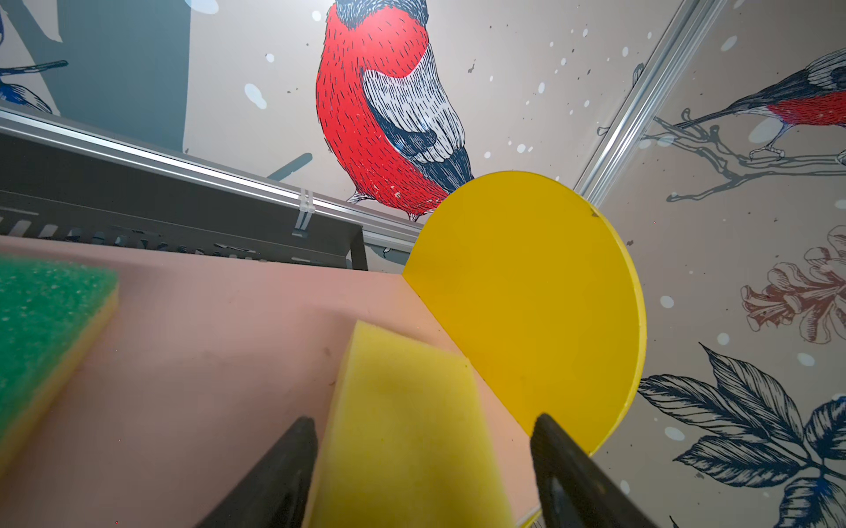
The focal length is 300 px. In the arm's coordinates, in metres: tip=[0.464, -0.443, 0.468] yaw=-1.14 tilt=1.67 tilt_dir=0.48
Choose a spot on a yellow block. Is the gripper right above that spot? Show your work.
Yellow block: pixel (521, 273)
Where the gripper would land: below the image
Gap right in the image ≈ 0.065 m
Gap up in the image ≈ 0.117 m
Image right, in the arm's axes = (cos(yaw), sin(yaw)) = (cos(-1.14), sin(-1.14)) = (0.418, -0.909)
Image up, in the arm's axes = (-sin(yaw), cos(yaw)) = (0.909, 0.418)
Move = gap right × image right + gap up × image up = 0.065 × (0.418, -0.909) + 0.117 × (0.909, 0.418) = (0.134, -0.010) m
New position = tip + move = (0.464, -0.443) + (0.134, -0.010) = (0.598, -0.453) m
Distance to move = √(0.134² + (-0.010)²) = 0.134 m
Lined up (within 0.02 m)? 0.134 ≥ 0.02, so no
